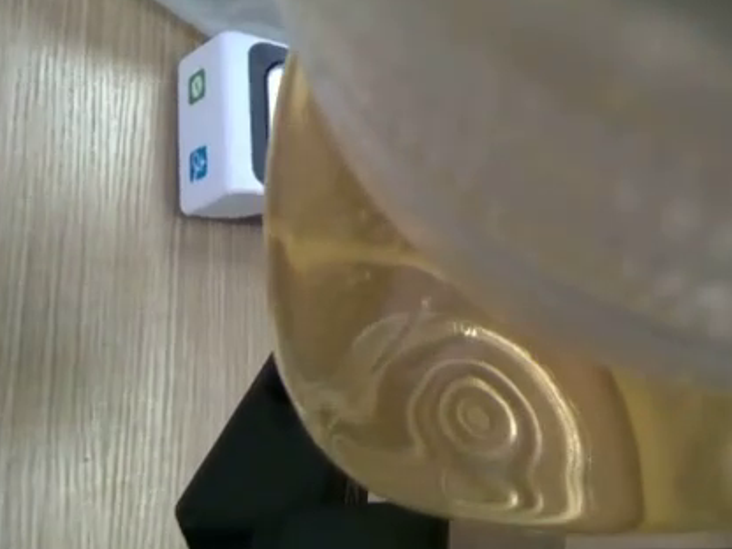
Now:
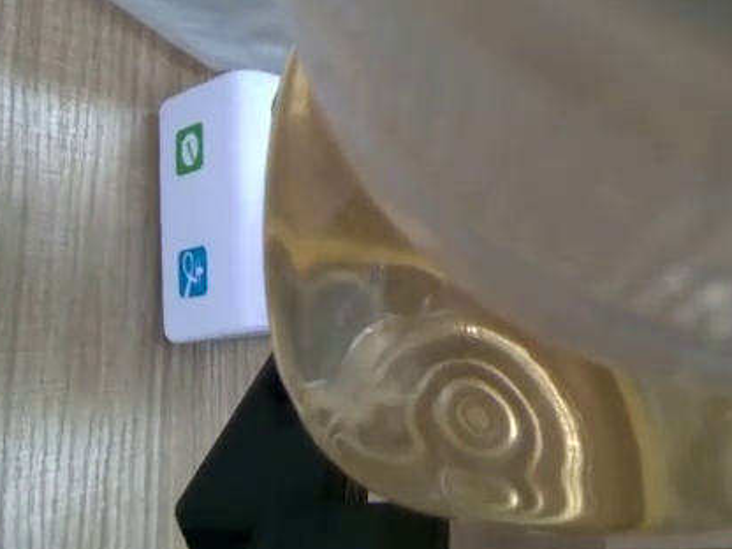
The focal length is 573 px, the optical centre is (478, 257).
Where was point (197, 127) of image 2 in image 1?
[201, 72]
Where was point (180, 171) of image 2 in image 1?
[191, 101]
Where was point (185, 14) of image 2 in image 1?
[193, 0]
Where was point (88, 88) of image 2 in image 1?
[124, 54]
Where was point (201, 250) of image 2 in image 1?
[204, 149]
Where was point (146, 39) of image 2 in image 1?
[169, 18]
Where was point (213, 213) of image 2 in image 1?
[212, 128]
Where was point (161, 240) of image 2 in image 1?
[178, 147]
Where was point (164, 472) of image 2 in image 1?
[180, 305]
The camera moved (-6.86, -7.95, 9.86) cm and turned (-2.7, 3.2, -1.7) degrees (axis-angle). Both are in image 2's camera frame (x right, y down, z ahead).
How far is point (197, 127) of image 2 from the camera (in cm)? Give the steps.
Same point in image 1: (201, 72)
Lens distortion: small
Without the rotation = (201, 72) rotated by (2.7, -3.2, 1.7) degrees = (161, 27)
Parallax in y = 27 - 127 = -100 px
Pixels from centre = 27 - 257 = -230 px
Depth = (focal length × move down - pixels from centre × move ahead) / parallax = (573 × (-7.95) - (-230) × 9.86) / (-100) = (-4555.35 - (-2267.8)) / (-100) = -2287.55 / (-100) = 22.9 cm
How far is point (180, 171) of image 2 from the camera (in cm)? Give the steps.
Same point in image 1: (191, 101)
Lens distortion: small
Without the rotation = (191, 101) rotated by (2.7, -3.2, 1.7) degrees = (151, 57)
Parallax in y = 57 - 171 = -114 px
Pixels from centre = 57 - 257 = -200 px
Depth = (focal length × move down - pixels from centre × move ahead) / parallax = (573 × (-7.95) - (-200) × 9.86) / (-114) = (-4555.35 - (-1972)) / (-114) = -2583.35 / (-114) = 22.7 cm
